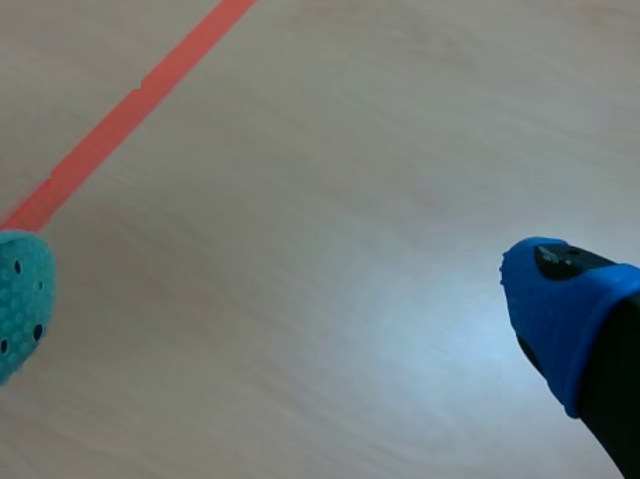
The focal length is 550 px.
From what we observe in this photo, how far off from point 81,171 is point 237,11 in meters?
0.16

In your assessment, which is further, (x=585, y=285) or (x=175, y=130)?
(x=175, y=130)

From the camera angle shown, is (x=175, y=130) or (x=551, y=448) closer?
(x=551, y=448)

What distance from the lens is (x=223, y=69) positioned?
369 millimetres

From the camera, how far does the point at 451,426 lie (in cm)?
27.3

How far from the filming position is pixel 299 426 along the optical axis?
0.27m

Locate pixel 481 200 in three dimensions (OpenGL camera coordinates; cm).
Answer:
(9.8, 2.4, -33.4)

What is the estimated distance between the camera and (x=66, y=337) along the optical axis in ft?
0.92

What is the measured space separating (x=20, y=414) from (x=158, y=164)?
0.15 m

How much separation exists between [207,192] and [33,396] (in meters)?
0.14

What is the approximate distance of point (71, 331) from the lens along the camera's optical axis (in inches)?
11.12

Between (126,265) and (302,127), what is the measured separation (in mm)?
136

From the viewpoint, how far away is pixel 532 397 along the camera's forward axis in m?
0.28

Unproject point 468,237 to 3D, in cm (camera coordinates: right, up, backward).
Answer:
(8.7, 0.1, -32.2)

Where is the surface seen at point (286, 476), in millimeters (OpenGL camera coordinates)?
(-16, -112, -258)

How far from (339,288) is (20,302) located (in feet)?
0.69

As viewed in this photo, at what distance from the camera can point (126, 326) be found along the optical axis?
28.6 cm

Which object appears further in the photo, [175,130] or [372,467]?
[175,130]

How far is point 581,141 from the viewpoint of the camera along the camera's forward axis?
1.179ft

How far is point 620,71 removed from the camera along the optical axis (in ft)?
1.28

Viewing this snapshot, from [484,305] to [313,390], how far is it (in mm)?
106

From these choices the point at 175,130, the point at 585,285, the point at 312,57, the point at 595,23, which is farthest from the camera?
the point at 595,23

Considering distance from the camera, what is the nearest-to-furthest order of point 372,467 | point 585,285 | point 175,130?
point 585,285 < point 372,467 < point 175,130
